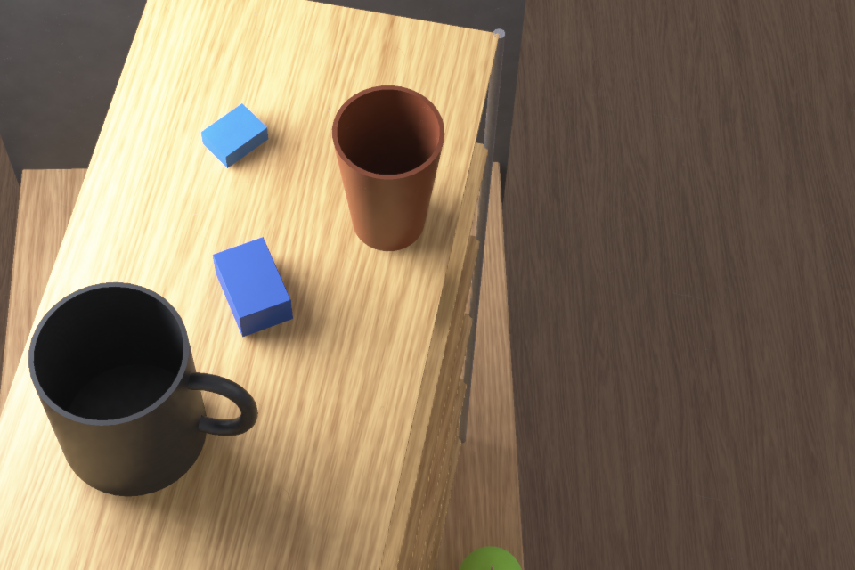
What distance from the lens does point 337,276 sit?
1.081 m

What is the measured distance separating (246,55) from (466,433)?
71.4cm

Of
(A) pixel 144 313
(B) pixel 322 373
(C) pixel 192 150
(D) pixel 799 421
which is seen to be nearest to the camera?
(A) pixel 144 313

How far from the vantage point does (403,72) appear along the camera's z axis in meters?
1.158

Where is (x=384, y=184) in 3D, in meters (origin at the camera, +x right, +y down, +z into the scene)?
(-0.026, -0.060, 1.001)

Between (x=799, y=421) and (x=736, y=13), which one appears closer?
(x=799, y=421)

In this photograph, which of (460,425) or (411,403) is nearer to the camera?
(411,403)

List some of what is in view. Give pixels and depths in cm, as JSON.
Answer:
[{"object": "cup", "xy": [388, 147], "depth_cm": 107.2}, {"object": "block", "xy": [234, 135], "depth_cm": 111.4}]

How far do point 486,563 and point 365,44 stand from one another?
0.678 meters

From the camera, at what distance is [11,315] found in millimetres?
1862

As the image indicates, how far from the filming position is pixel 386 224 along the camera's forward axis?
105.3 cm

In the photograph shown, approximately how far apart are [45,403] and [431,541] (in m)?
0.723

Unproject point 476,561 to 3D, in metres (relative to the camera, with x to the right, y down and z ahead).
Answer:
(0.048, 0.275, 1.677)

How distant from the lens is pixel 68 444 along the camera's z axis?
962 millimetres

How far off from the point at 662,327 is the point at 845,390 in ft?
1.079

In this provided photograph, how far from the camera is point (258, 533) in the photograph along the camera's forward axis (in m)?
0.997

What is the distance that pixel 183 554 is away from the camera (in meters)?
0.990

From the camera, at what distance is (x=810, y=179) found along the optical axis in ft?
10.121
